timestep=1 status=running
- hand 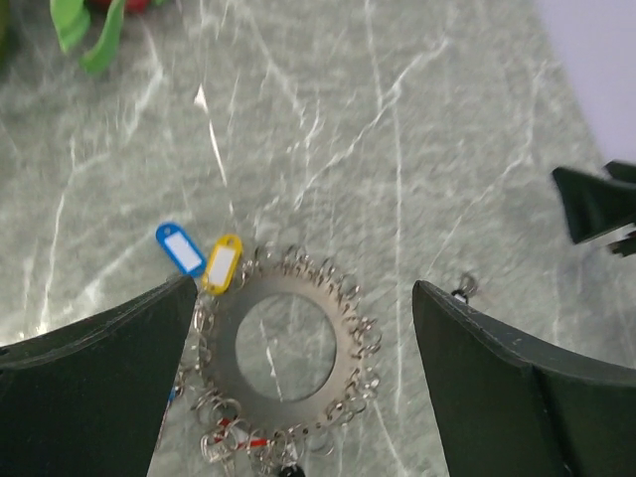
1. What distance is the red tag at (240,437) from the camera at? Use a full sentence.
Seen from the camera, the red tag at (240,437) lies at a depth of 0.281 meters.
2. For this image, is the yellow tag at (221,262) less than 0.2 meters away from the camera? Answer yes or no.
No.
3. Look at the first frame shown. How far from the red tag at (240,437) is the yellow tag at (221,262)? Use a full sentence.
The distance separating the yellow tag at (221,262) and the red tag at (240,437) is roughly 0.130 meters.
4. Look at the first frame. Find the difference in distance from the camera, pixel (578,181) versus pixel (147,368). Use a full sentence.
From the camera, pixel (578,181) is more distant than pixel (147,368) by 0.252 meters.
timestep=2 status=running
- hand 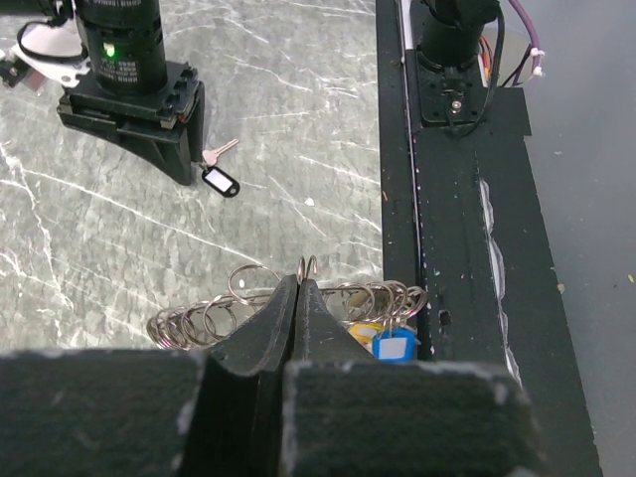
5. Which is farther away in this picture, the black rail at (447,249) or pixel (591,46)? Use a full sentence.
Ranking the black rail at (447,249) and pixel (591,46) by depth, the farther comes out as pixel (591,46).
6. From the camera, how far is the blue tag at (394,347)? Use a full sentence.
From the lens, the blue tag at (394,347) is about 0.328 meters away.
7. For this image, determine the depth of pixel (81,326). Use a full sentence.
Looking through the camera, pixel (81,326) is about 0.368 meters away.
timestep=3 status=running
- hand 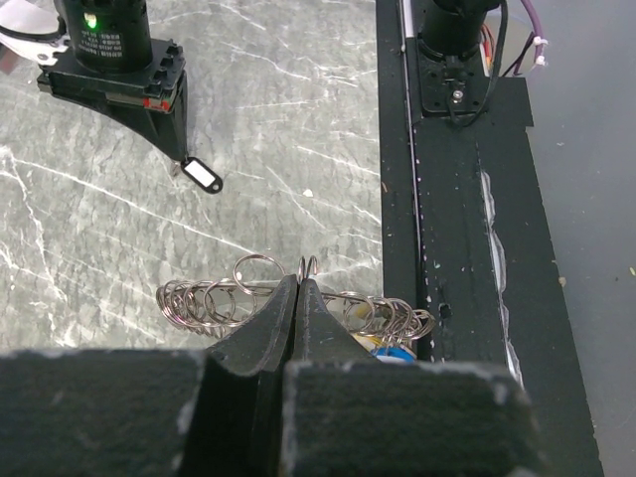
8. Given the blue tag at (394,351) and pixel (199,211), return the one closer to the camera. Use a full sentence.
Comparing how far the blue tag at (394,351) and pixel (199,211) are from the camera, the nearer is the blue tag at (394,351).
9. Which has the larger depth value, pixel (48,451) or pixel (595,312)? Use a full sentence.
Comparing pixel (595,312) and pixel (48,451), the more distant object is pixel (595,312).
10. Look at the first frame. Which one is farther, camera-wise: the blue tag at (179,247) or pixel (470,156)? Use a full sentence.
Depth comparison of the blue tag at (179,247) and pixel (470,156): the farther is pixel (470,156).
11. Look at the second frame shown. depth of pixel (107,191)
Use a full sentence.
Pixel (107,191) is at a depth of 0.427 meters.
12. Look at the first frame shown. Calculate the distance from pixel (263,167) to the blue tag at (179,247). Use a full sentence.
Going straight from pixel (263,167) to the blue tag at (179,247) covers 0.108 meters.
